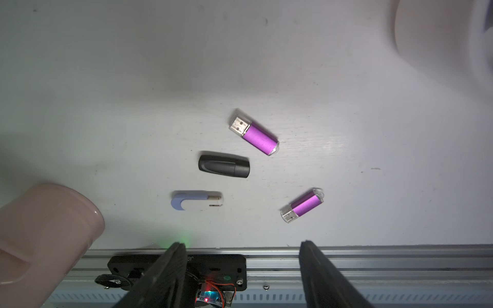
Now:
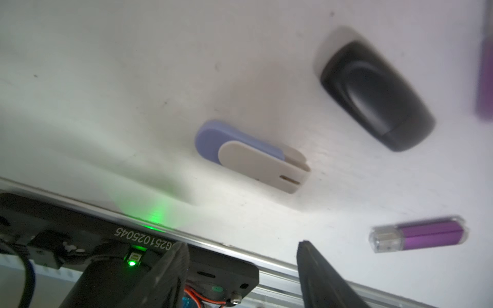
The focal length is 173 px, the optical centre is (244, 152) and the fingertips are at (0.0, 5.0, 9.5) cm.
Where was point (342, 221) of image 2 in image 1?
[261, 212]
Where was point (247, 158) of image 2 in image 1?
[193, 203]
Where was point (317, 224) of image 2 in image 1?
[251, 218]
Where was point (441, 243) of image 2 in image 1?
[314, 204]
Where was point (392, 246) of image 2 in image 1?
[292, 216]
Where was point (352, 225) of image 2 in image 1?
[268, 213]
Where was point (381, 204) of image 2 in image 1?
[271, 197]
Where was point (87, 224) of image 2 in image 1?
[148, 259]
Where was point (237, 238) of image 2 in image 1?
[220, 241]
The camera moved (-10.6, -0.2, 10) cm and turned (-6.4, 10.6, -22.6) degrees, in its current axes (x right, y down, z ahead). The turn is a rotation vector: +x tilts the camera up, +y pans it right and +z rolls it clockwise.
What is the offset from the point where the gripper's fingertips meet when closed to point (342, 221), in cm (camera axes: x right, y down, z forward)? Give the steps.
Match in image 1: (261, 212)
Lens distortion: small
With the camera's turn undone = (261, 212) rotated by (6.4, -10.6, 22.6) degrees = (209, 188)
Shift in x = 209 - 342 = -133 px
Pixels from centre = 209 - 244 = -35 px
Depth = (focal length · move right - pixels from centre · move ahead) / shift = (173 · (-10.6) - (-35) · 10) / (-133) = (-1833.8 - (-350)) / (-133) = -1483.8 / (-133) = 11.2 cm
Right of the camera ≈ 6.4 cm
Down from the camera ≈ 4.2 cm
From the fingertips = (right, down, depth) - fingertips = (6.4, 4.2, 11.2) - (0.0, 5.0, 9.5) = (6.4, -0.8, 1.7) cm
Between the fingers? no
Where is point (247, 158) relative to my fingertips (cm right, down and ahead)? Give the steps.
Match in image 1: (193, 203)
Lens distortion: small
With the camera's turn undone = (193, 203) rotated by (6.4, -10.6, 22.6) degrees = (145, 155)
Shift in x = 145 - 247 = -102 px
Pixels from centre = 145 - 244 = -99 px
Depth = (focal length · move right - pixels from centre · move ahead) / shift = (173 · (-10.6) - (-99) · 10) / (-102) = (-1833.8 - (-990)) / (-102) = -843.8 / (-102) = 8.3 cm
Right of the camera = (x - centre x) · depth / focal length = (247 - 244) · 8.3 / 173 = 0.1 cm
Down from the camera = (y - centre y) · depth / focal length = (158 - 152) · 8.3 / 173 = 0.3 cm
From the fingertips = (right, down, depth) - fingertips = (0.1, 0.3, 8.3) - (0.0, 5.0, 9.5) = (0.1, -4.7, -1.2) cm
Between the fingers? no
